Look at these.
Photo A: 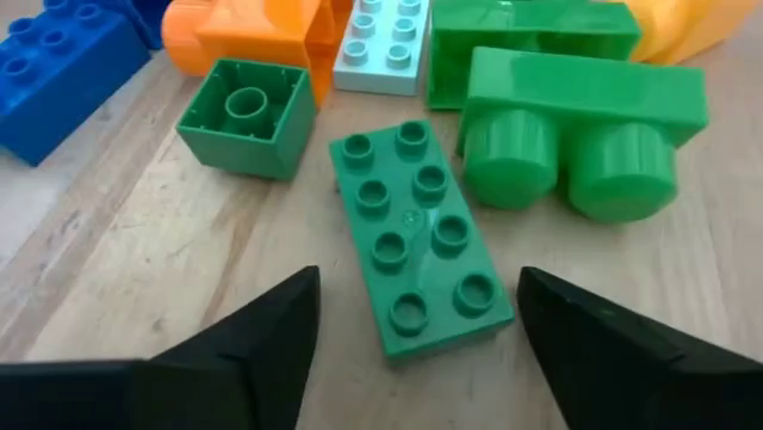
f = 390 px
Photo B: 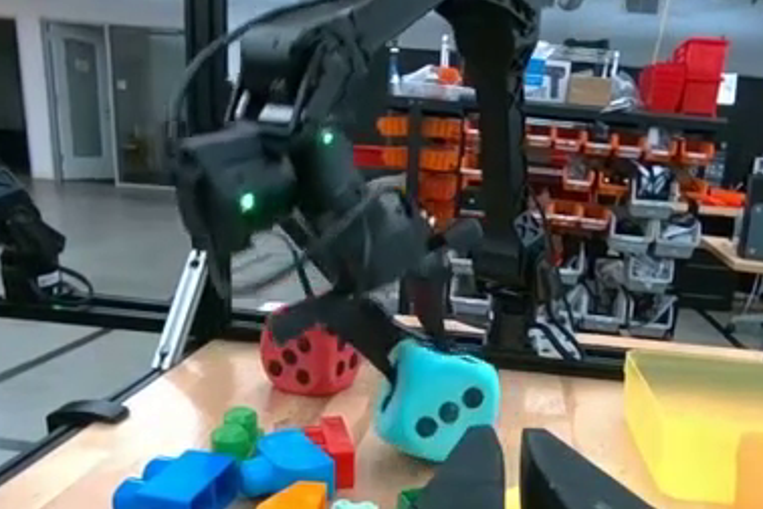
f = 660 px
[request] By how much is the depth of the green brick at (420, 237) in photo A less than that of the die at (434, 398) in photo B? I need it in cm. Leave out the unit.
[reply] 41.0
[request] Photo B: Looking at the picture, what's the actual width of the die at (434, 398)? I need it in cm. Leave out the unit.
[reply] 9.4
